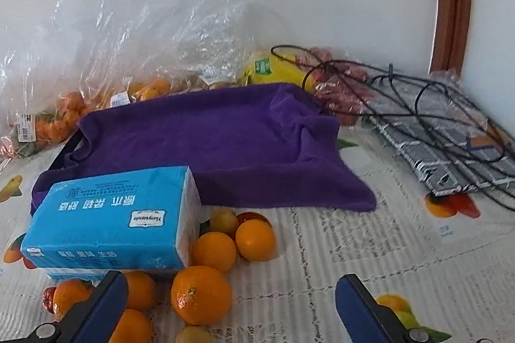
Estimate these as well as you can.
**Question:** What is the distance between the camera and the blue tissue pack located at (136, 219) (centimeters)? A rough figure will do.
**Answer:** approximately 20cm

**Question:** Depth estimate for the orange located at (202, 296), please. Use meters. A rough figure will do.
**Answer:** approximately 0.17m

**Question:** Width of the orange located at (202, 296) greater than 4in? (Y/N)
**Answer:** N

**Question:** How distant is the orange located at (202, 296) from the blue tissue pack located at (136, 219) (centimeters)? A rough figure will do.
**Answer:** approximately 7cm

